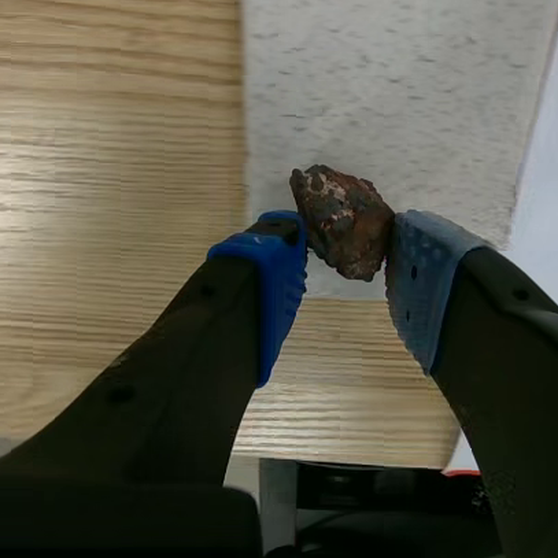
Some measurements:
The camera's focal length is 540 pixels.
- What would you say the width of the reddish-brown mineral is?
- about 2.4 cm
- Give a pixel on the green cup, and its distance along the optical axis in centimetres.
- not in the image
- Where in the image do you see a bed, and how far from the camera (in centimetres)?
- bed not found
